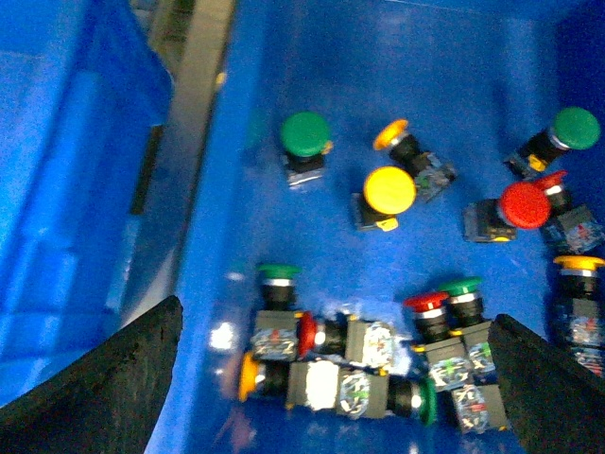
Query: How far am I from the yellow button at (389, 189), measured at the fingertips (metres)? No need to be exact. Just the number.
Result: 0.20
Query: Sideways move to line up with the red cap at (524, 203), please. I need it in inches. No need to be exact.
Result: 6 right
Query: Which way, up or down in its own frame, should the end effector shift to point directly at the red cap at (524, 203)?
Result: down
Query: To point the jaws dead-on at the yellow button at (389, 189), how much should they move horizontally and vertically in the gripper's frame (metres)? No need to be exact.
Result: 0.06 right; 0.04 down
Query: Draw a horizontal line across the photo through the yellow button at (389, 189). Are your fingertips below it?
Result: yes
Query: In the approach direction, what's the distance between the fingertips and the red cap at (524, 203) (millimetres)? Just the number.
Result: 178
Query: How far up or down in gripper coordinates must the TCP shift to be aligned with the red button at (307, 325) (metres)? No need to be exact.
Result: 0.14 down
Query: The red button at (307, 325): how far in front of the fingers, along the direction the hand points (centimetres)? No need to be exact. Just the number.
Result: 14
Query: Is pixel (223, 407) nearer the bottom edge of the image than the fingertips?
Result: yes
